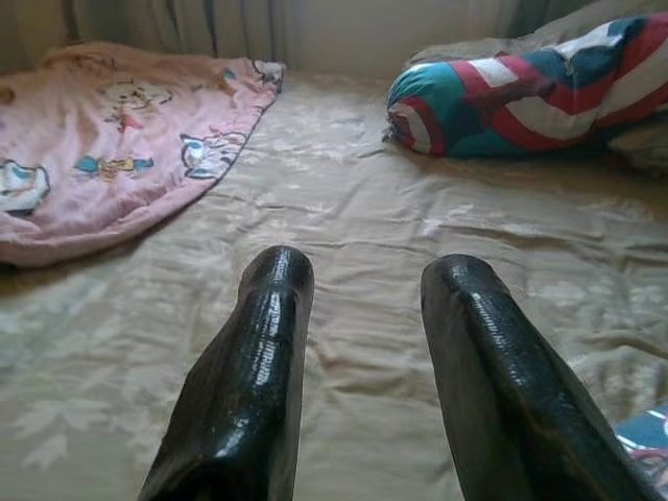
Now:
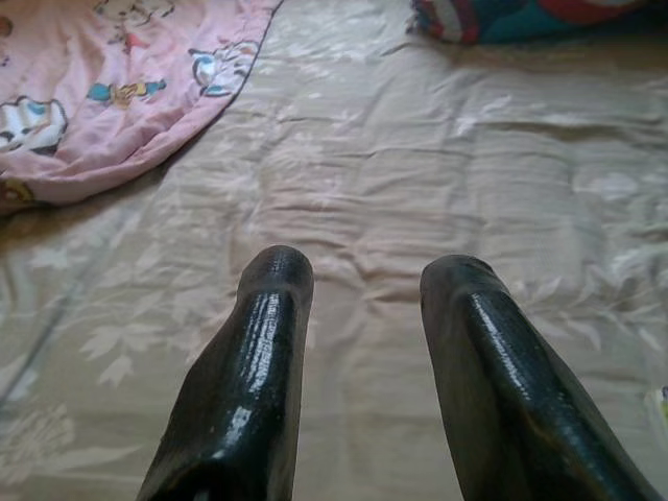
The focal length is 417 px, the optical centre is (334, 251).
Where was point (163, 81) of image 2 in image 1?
[151, 160]
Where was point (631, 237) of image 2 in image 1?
[581, 343]
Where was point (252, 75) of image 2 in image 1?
[236, 163]
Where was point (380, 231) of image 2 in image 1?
[345, 320]
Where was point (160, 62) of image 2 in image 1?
[151, 142]
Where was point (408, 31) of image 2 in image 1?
[384, 140]
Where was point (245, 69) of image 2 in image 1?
[231, 157]
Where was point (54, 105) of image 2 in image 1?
[40, 172]
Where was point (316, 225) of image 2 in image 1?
hidden
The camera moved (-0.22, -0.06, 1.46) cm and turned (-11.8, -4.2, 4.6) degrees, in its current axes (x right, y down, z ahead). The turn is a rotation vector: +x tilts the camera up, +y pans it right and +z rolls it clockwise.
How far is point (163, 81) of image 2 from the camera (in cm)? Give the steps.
Match in image 1: (151, 160)
Lens distortion: small
Corrected for the turn = (151, 160) rotated by (11.8, 4.2, -4.6) degrees = (166, 84)
Parallax in x = 166 - 163 = 3 px, too small to triangulate
Depth ≈ 70.7 cm
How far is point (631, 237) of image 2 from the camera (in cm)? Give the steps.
Match in image 1: (581, 343)
Lens distortion: small
Corrected for the turn = (581, 343) rotated by (11.8, 4.2, -4.6) degrees = (622, 236)
Parallax in x = 622 - 631 = -9 px, too small to triangulate
Depth ≈ 46.7 cm
